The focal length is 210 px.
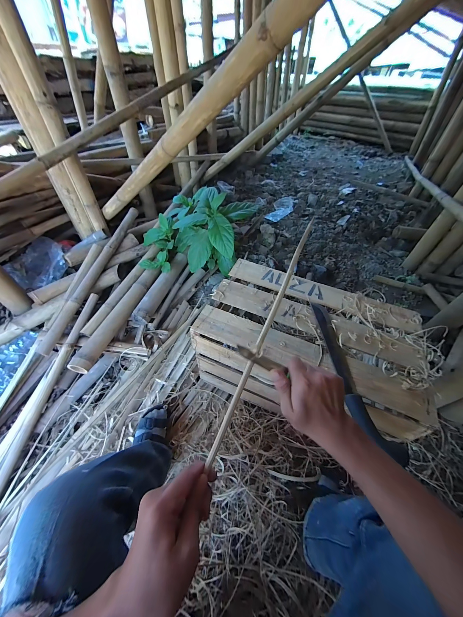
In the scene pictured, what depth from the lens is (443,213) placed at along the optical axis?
3.645ft

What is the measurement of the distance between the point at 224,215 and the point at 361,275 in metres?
0.904

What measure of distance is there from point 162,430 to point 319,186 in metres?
2.389

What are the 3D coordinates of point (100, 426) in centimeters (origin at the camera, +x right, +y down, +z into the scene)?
(-45.0, 40.5, 72.2)

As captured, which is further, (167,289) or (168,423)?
(167,289)

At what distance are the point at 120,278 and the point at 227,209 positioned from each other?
625 mm

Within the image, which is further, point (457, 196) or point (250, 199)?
point (250, 199)

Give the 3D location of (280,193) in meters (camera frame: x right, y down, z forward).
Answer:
(0.444, -1.037, 1.892)

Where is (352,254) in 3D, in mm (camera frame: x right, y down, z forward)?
(807, -361, 1397)

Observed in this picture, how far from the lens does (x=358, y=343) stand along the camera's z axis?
54.4 centimetres

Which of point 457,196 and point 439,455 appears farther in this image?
point 457,196

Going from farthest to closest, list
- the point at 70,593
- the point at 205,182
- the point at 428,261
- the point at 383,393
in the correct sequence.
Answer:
1. the point at 205,182
2. the point at 428,261
3. the point at 383,393
4. the point at 70,593

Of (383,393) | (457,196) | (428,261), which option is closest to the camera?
(383,393)

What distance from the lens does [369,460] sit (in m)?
0.259

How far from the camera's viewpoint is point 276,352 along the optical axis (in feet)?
1.740

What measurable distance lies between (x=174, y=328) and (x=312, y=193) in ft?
5.890

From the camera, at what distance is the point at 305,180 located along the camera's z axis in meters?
2.170

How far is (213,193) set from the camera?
1.058 meters

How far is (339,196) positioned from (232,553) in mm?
2408

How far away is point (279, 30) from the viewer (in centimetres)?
41.1

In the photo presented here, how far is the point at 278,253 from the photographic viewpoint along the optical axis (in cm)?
140.4

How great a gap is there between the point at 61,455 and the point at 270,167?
2698 mm

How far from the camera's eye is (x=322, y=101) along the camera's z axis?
1.711 meters
